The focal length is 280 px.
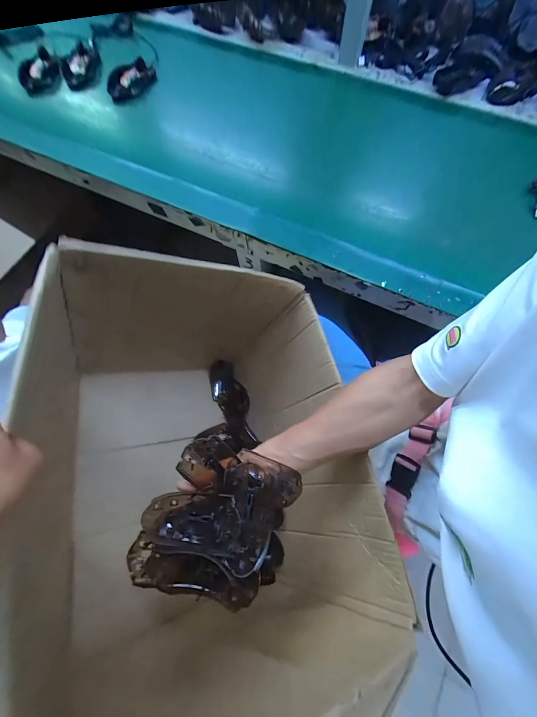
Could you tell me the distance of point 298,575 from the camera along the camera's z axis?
520mm

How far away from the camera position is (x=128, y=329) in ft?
1.67

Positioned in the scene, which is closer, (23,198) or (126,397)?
(126,397)

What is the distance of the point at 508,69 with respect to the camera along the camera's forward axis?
0.53m

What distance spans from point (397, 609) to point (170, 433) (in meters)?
0.52

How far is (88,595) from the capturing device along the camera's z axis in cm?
48.3

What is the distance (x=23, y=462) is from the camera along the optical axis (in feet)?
0.63

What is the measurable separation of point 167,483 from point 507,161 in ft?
3.63

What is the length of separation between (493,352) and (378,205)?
779mm

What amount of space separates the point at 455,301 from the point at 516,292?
19.7 cm

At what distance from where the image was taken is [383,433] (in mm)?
354

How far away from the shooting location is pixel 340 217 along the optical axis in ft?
2.84

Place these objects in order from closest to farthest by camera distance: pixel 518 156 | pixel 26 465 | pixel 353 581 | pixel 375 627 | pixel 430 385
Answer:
pixel 26 465, pixel 430 385, pixel 375 627, pixel 353 581, pixel 518 156

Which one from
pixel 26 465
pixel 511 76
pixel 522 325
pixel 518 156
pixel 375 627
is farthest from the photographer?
pixel 518 156

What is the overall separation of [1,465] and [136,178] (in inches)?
20.09

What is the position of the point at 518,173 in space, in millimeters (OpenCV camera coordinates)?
(626, -463, 704)

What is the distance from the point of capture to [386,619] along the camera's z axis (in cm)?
36.8

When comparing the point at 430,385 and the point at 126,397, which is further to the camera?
the point at 126,397

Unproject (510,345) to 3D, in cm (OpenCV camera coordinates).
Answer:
(20.6, -1.1, 23.8)

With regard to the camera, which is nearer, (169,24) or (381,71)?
(381,71)

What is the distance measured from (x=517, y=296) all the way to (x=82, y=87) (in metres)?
0.89

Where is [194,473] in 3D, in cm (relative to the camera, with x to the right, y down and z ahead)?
(-9.5, 14.7, 36.2)

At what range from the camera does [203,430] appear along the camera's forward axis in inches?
27.56
